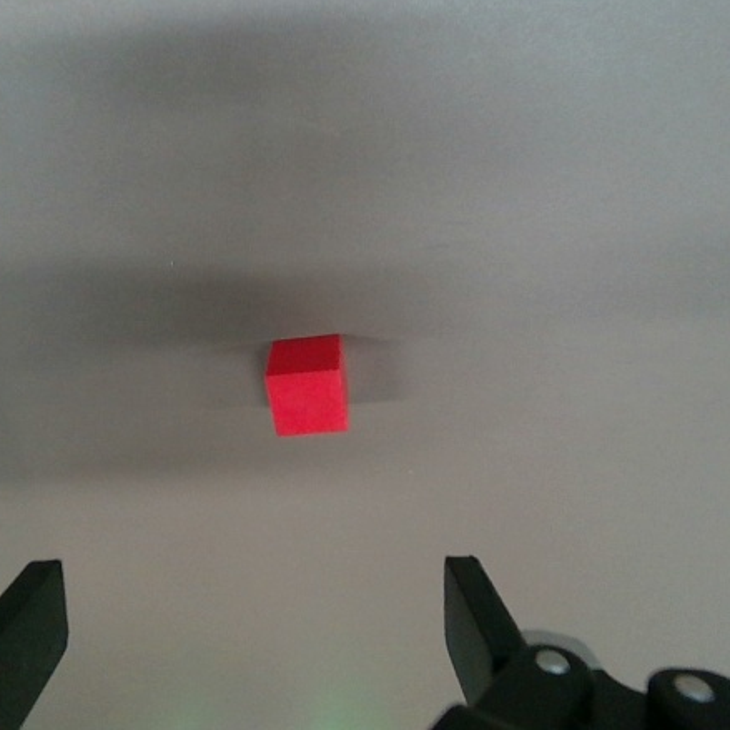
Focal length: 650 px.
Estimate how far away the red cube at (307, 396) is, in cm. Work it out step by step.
True span ~ 4.8 cm
Opposite edges: (301, 337), (311, 433)
Span in pixels = sqrt((311 - 301)**2 + (433 - 337)**2) = 97 px
Depth = focal length * true span / span in pixels = 650 * 4.8 / 97 = 32.2 cm
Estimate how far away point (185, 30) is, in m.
0.265
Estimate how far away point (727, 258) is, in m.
0.293
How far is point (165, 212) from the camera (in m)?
0.303
